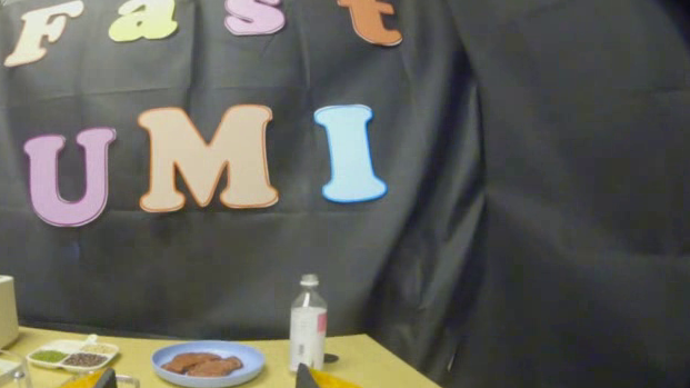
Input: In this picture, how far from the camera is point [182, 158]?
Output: 89.4 centimeters.
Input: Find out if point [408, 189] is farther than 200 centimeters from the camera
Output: No.
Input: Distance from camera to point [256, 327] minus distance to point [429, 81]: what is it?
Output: -21.3 centimeters.
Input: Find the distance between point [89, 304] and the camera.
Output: 75.5 centimeters.
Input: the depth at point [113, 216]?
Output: 81.7 centimeters.
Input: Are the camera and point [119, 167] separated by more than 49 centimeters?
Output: Yes.
